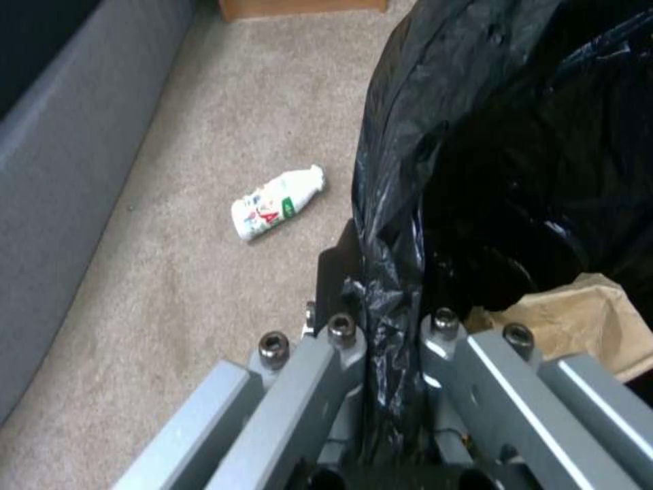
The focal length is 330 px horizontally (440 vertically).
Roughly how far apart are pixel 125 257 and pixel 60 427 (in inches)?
8.14

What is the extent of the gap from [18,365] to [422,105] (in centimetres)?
61.6

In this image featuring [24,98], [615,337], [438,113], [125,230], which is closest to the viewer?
[438,113]

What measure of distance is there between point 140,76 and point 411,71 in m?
0.708

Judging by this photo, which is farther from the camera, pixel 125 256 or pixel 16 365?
pixel 125 256

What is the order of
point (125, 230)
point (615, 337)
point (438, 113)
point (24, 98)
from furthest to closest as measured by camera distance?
point (125, 230)
point (24, 98)
point (615, 337)
point (438, 113)

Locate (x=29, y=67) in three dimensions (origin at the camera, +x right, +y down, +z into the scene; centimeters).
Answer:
(-41.7, -19.2, 46.3)

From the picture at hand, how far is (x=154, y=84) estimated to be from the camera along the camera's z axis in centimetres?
70.5

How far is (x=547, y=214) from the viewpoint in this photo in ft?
0.721

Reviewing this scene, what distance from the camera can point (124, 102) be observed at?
620 mm

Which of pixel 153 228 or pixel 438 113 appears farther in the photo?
pixel 153 228

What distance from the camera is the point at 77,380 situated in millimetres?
484

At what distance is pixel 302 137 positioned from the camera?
1.995 ft

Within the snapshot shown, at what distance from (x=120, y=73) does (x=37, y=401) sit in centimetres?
42.8

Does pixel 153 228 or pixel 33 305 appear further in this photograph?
pixel 153 228

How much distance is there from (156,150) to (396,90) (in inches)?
26.52

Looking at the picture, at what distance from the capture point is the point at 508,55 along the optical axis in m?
0.105

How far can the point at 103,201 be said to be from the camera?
1.932ft

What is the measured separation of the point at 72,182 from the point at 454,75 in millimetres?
609

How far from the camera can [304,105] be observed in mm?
643

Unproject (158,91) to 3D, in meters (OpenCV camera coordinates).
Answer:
(-0.366, -0.260, 0.724)

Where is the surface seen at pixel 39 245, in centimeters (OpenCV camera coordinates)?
(-41.7, -0.4, 48.0)

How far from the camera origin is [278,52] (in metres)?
0.733
